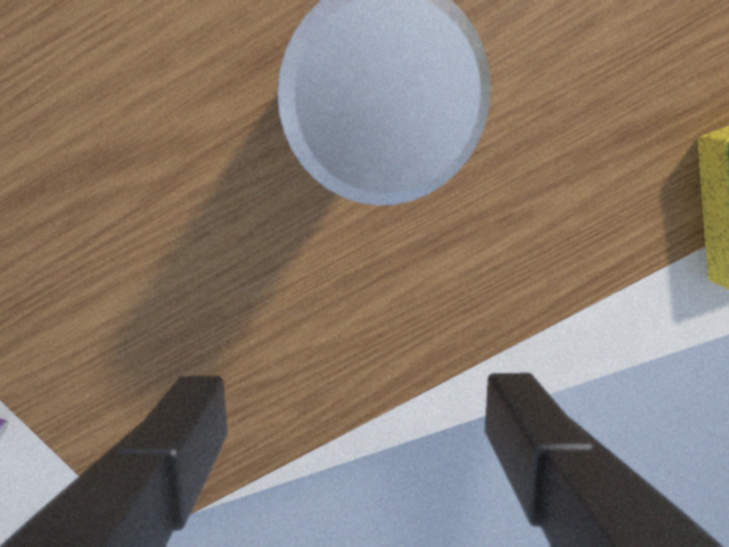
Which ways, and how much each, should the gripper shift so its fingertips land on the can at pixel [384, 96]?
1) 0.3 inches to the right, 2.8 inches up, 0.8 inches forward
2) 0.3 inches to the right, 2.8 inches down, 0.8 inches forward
1) 0.3 inches to the right, 2.8 inches up, 0.8 inches forward

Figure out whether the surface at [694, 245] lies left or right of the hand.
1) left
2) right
2) right

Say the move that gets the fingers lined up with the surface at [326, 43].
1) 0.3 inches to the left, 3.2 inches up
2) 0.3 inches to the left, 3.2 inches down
1) 0.3 inches to the left, 3.2 inches up

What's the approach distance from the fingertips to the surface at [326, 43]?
0.7 inches

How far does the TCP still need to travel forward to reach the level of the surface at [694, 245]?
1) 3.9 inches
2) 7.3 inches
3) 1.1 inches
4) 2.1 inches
2) 7.3 inches

